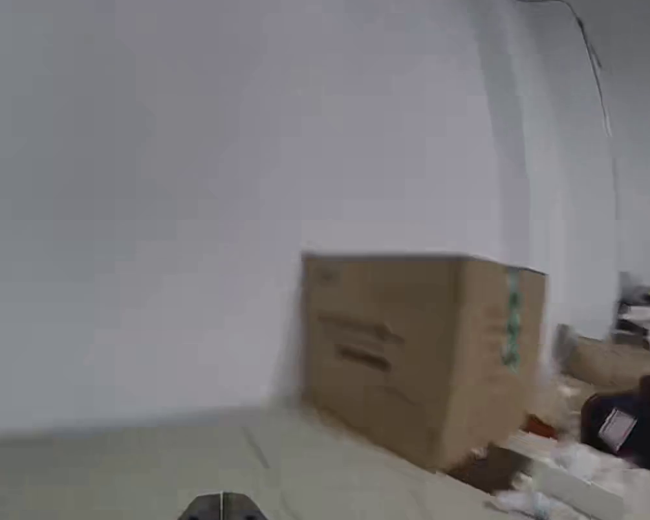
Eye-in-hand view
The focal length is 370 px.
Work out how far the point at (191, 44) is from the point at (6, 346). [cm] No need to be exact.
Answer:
It comes to 108 centimetres.
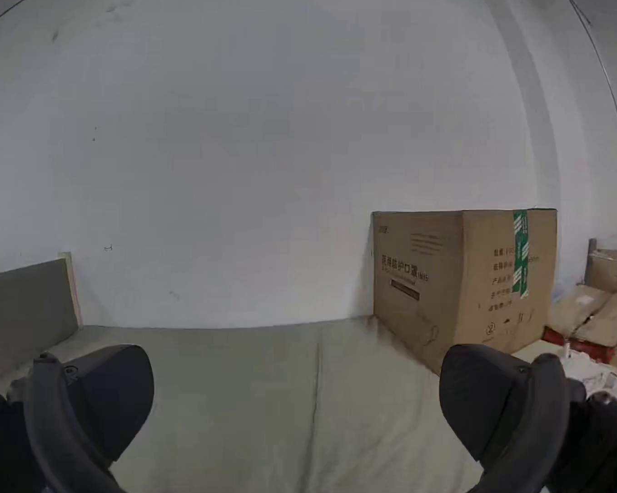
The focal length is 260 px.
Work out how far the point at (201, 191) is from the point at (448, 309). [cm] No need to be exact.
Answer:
It comes to 104 centimetres.
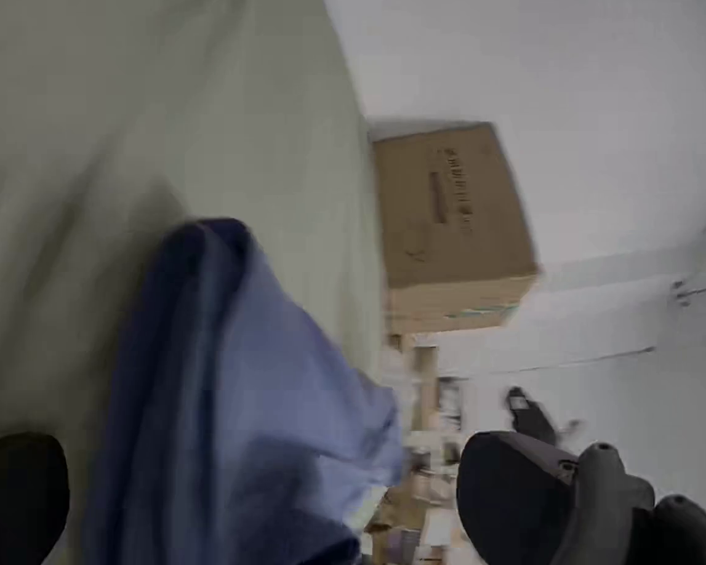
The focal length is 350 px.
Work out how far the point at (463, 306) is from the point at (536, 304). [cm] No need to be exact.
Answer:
It comes to 170 centimetres.
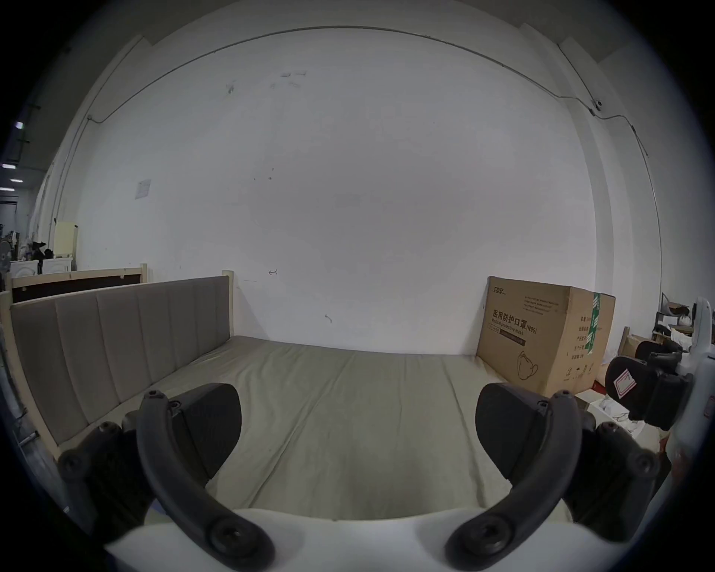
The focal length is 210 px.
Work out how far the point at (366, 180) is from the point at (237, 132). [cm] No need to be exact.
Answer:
It comes to 98 centimetres.
